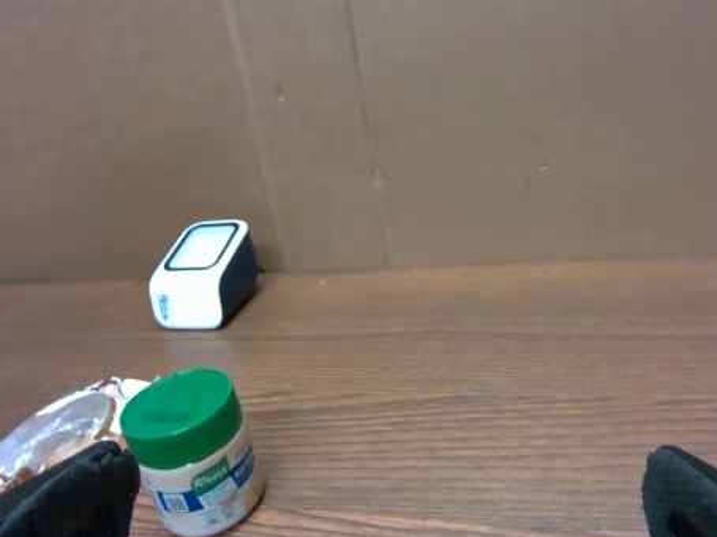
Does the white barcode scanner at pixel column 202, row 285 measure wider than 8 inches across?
no
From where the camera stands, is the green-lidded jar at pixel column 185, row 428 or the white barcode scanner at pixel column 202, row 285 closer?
the green-lidded jar
